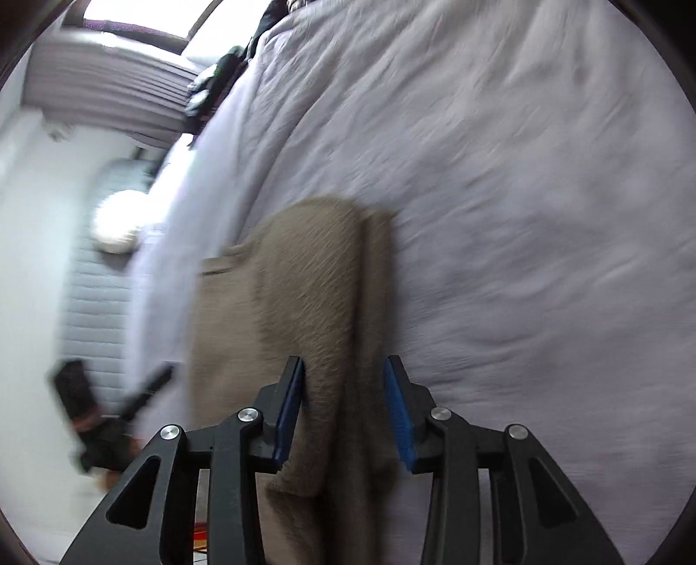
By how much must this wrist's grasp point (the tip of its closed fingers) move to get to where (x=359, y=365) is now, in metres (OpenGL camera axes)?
(0.008, 0.001, -0.003)

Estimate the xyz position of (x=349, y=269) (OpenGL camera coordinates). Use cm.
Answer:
(0.4, 1.3, -13.7)

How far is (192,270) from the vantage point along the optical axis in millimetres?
405

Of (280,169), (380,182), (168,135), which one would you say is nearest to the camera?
(380,182)

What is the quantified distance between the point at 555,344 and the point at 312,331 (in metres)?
0.11

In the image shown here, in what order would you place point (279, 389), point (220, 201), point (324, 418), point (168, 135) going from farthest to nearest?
point (168, 135) > point (220, 201) > point (324, 418) > point (279, 389)

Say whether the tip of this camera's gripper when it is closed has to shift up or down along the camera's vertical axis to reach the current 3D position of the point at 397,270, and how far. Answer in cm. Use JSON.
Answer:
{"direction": "up", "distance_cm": 5.0}

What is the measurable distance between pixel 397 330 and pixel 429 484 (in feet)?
0.28

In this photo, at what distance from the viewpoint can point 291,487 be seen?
11.2 centimetres

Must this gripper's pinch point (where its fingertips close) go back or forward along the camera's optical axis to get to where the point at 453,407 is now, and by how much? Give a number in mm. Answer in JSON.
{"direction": "back", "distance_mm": 21}

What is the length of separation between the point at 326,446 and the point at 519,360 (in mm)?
99

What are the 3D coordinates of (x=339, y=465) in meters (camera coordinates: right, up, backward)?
(-0.001, -0.090, -0.122)

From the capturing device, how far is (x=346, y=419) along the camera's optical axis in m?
0.13

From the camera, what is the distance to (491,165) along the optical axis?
0.388ft

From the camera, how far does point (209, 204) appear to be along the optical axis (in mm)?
406

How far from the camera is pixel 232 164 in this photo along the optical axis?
37.6 cm

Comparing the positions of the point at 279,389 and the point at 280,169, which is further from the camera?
the point at 280,169

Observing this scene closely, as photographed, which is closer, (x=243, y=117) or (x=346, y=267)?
(x=346, y=267)

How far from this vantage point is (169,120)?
1.43 meters

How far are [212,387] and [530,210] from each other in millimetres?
244

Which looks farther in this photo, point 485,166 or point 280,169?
point 280,169

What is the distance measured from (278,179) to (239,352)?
6.73 inches

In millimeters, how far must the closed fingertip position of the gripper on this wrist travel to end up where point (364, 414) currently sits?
28

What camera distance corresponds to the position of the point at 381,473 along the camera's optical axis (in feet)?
0.40

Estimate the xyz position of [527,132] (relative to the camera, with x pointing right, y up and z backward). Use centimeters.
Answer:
(10.5, 9.3, -10.3)

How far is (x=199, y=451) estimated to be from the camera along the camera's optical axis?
0.06 m

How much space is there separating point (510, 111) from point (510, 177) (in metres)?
0.05
